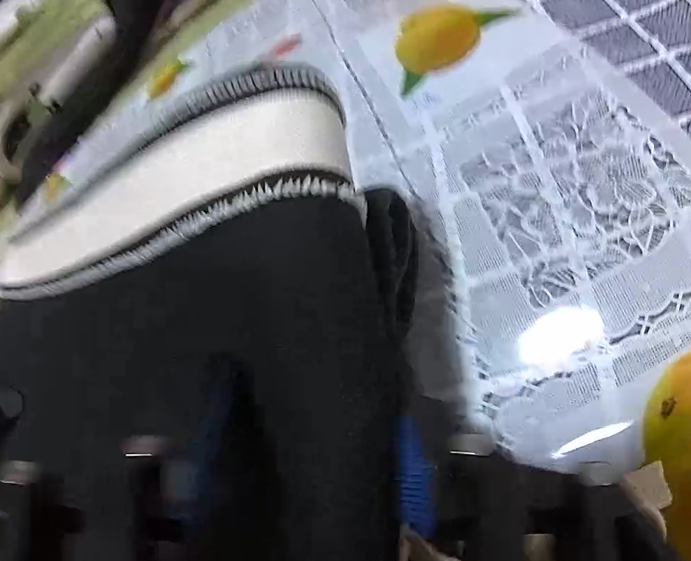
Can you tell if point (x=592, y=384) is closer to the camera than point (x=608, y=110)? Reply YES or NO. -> YES
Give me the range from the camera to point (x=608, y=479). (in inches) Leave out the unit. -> 2.7
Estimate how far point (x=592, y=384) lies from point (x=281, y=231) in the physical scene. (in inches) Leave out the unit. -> 4.3
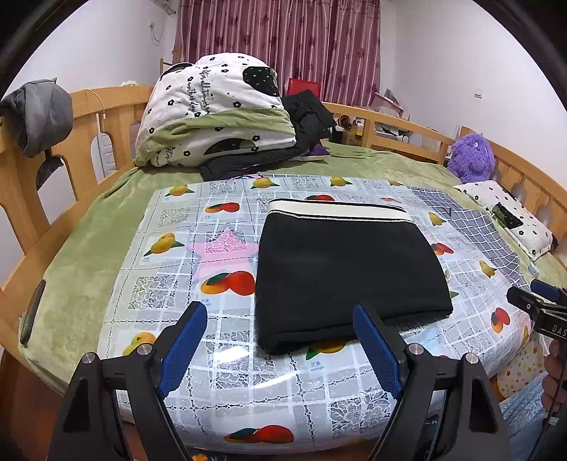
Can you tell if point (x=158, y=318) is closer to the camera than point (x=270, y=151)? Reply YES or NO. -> YES
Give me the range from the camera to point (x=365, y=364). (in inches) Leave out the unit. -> 9.0
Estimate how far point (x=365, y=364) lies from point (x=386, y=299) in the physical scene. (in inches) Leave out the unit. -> 3.6
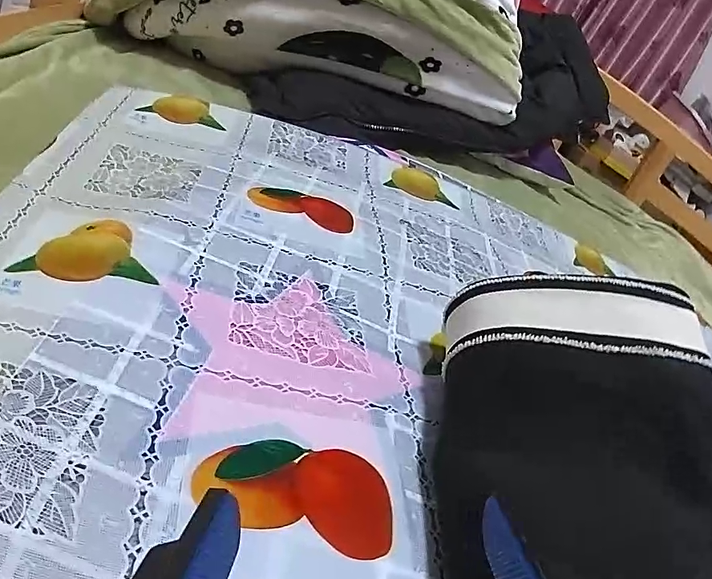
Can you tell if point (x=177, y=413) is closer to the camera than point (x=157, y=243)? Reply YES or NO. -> YES
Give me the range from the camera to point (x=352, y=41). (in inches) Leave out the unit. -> 21.8
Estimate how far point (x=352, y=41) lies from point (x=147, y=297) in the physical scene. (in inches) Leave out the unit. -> 17.9
